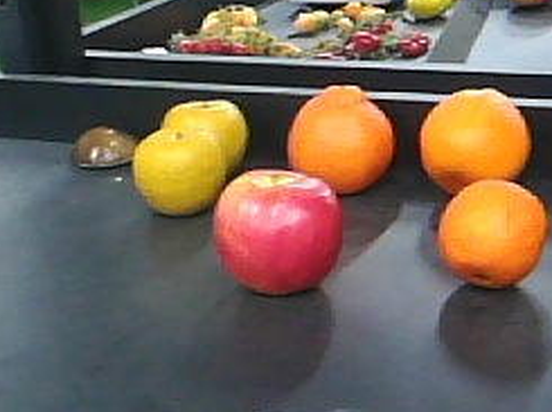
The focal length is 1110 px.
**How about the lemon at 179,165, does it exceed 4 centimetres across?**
yep

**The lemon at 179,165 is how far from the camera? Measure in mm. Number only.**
954

